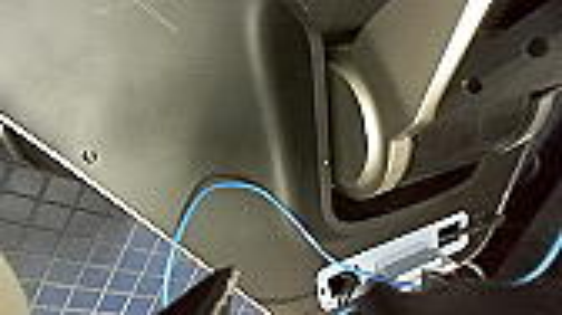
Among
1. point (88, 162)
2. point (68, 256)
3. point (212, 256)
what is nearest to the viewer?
point (88, 162)

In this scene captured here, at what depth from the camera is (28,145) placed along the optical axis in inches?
8.25

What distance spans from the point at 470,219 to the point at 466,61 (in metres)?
0.294

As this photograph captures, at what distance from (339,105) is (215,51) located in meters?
0.106

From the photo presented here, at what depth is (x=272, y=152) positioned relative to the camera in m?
0.268

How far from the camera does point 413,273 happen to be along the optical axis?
330mm

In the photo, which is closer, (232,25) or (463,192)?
(232,25)

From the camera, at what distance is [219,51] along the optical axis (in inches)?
9.36

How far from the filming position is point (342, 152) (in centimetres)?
24.8

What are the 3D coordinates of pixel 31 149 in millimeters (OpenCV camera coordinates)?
(-174, -12, 211)

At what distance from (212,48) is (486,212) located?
0.399 m

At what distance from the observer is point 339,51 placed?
229 millimetres

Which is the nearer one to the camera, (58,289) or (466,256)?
(466,256)

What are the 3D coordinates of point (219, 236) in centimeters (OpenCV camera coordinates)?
(-5.2, 6.4, 27.1)

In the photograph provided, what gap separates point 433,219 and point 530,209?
727 millimetres

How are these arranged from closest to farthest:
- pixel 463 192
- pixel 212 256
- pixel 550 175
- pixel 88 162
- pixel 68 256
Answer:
pixel 88 162, pixel 212 256, pixel 463 192, pixel 68 256, pixel 550 175

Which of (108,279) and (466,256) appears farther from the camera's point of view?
(108,279)

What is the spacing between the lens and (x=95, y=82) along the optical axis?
21.2cm

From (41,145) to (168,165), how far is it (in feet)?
0.281

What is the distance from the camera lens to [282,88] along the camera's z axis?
25.0cm

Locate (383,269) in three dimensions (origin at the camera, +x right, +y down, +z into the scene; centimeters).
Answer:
(12.0, 11.7, 33.6)

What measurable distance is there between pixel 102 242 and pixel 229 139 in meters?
0.435

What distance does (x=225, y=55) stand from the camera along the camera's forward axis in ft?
0.787
